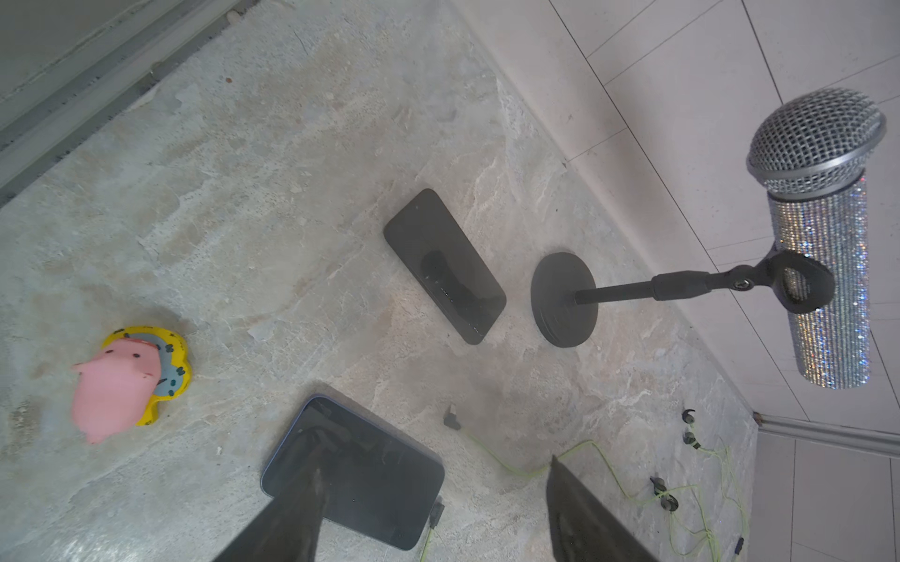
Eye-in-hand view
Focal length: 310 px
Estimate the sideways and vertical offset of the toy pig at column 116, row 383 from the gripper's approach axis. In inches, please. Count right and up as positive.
-7, -1
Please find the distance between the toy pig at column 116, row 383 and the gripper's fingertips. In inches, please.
7
